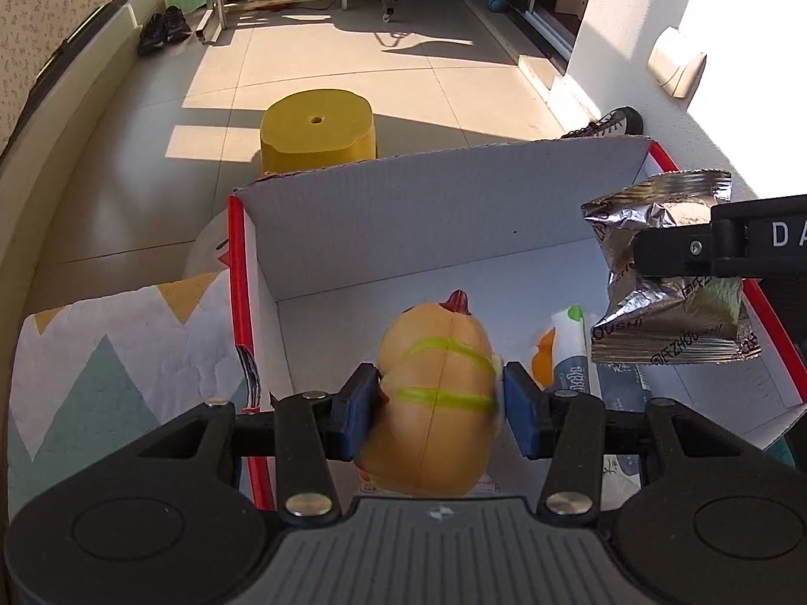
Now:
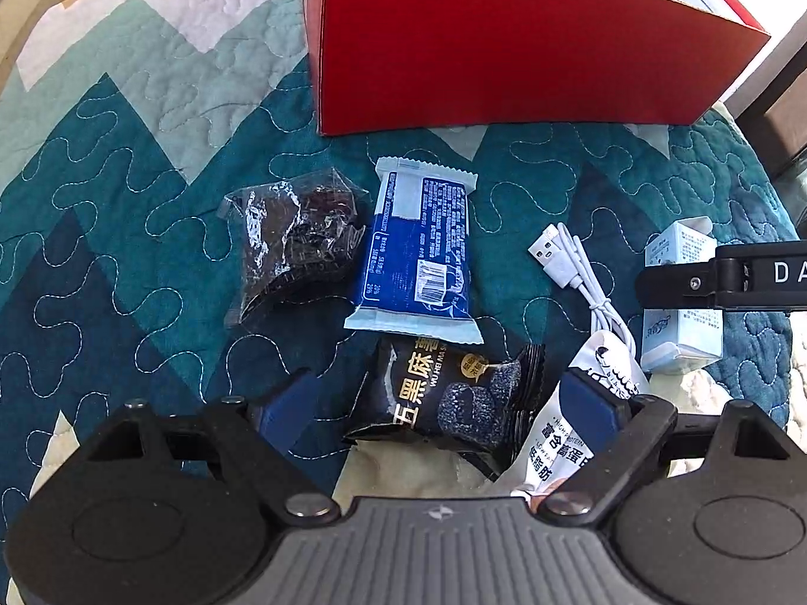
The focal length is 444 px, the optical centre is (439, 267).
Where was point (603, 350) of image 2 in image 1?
out of view
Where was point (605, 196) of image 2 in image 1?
hidden
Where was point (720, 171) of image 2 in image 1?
hidden
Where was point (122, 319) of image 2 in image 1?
out of view
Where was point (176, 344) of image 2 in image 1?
out of view
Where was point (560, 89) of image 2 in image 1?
hidden
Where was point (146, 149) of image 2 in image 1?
hidden
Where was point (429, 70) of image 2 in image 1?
hidden
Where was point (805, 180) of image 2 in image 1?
out of view
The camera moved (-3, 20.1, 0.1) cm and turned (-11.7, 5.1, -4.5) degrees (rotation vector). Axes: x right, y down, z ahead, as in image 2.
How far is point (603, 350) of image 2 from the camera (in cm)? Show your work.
In image 1: out of view, so can't triangulate
Depth by eye ≈ 18.1 cm
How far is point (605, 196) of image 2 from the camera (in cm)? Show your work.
In image 1: hidden, so can't triangulate
Depth by eye ≈ 24.1 cm
